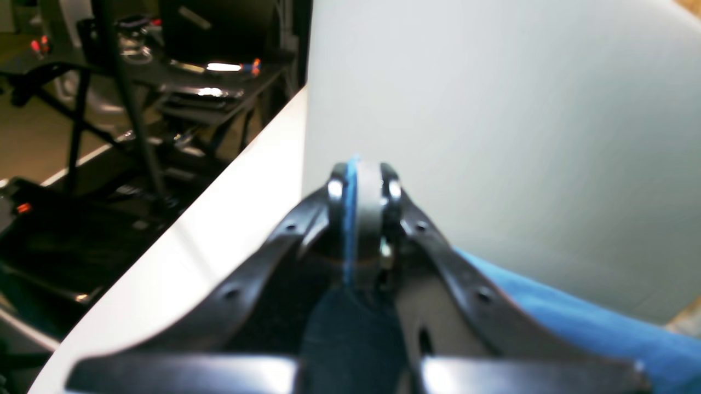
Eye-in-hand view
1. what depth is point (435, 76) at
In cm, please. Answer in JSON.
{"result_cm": 36.5}
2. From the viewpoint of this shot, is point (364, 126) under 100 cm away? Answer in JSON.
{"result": true}
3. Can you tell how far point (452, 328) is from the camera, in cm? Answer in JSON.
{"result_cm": 6.3}
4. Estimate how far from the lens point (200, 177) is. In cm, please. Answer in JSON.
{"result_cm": 126.9}
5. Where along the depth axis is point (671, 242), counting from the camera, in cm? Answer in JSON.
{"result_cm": 44.1}
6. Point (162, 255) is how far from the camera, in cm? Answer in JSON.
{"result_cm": 50.5}
